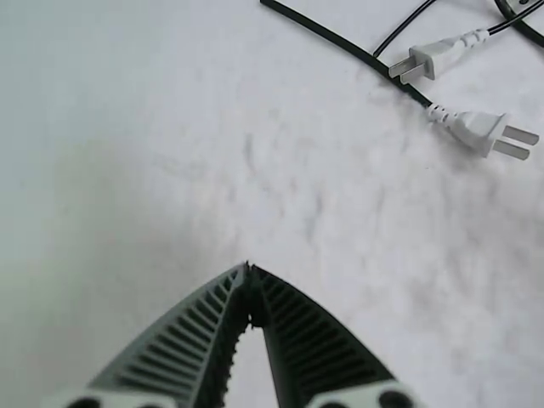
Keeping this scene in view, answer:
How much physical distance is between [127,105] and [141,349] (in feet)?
0.505

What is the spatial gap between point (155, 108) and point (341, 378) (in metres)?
0.169

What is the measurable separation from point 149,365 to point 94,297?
0.116 meters

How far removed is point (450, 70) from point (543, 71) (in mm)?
41

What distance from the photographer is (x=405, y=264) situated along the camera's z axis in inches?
6.75

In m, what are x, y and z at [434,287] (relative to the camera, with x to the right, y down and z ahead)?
(0.074, 0.038, 0.168)

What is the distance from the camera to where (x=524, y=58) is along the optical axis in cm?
18.4

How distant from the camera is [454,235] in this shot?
172 millimetres

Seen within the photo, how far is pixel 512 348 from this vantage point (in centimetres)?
15.9

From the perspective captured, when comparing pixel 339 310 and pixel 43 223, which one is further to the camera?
pixel 43 223

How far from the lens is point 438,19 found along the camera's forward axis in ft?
0.651

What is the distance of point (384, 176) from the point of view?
182 mm

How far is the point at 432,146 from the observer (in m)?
0.182

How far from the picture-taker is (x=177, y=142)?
0.657 ft

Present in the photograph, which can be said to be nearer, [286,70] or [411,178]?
[411,178]

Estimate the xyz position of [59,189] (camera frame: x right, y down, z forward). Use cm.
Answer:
(-10.6, -0.5, 20.2)

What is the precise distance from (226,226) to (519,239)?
0.426 ft

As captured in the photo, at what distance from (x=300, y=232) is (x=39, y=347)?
136mm

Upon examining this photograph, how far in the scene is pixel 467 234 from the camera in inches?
6.73

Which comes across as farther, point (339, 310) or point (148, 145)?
point (148, 145)

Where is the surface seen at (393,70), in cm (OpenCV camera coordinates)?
(6.3, -6.4, 19.0)
